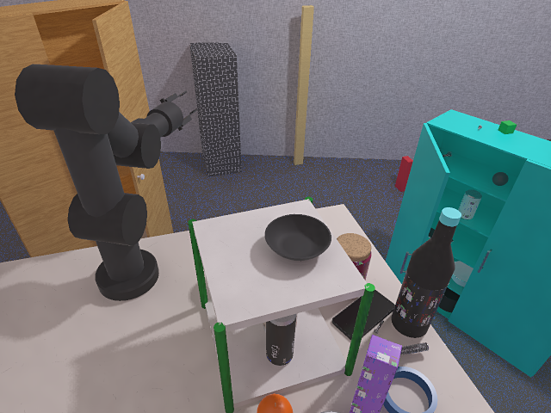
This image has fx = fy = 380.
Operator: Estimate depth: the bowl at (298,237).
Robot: 66.1 cm.
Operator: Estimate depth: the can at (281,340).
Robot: 66.3 cm.
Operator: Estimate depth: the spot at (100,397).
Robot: 67.7 cm.
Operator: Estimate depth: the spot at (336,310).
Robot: 84.4 cm.
